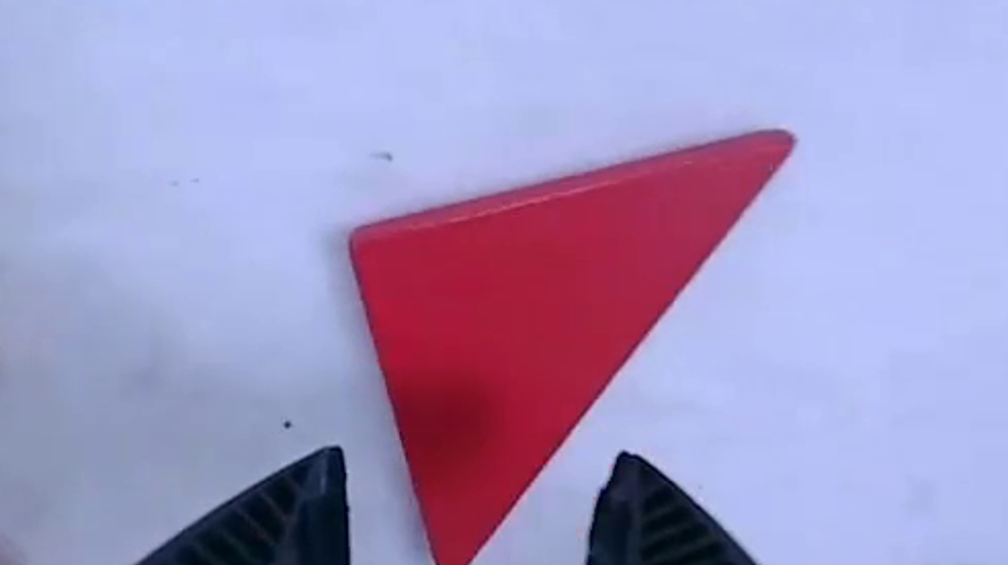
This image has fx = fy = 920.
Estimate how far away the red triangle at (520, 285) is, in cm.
15.8
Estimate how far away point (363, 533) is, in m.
0.177
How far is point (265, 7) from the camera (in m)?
0.139
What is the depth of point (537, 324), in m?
0.155
